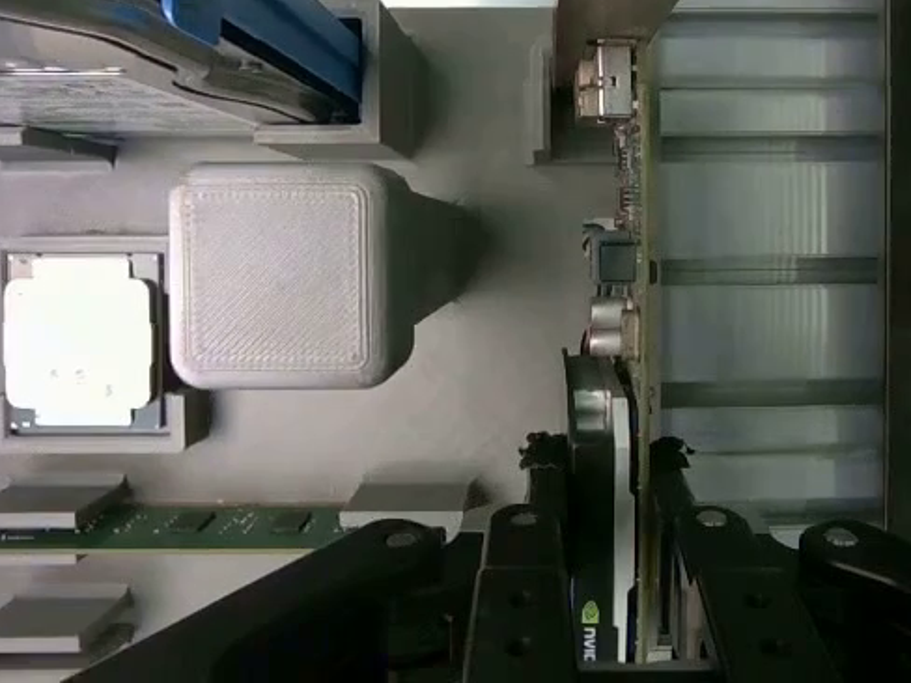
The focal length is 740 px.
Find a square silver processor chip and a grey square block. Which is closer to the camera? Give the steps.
Square silver processor chip: at (77, 342), depth: about 21.4 cm
Grey square block: at (279, 275), depth: about 9.0 cm
Depths: 9.0 < 21.4
Answer: grey square block
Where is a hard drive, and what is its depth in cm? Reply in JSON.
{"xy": [81, 49], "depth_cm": 11.0}
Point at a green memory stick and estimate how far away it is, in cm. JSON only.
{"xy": [157, 523], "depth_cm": 21.8}
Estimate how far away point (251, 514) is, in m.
0.225
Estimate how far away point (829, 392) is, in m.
0.237
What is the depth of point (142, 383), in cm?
21.5
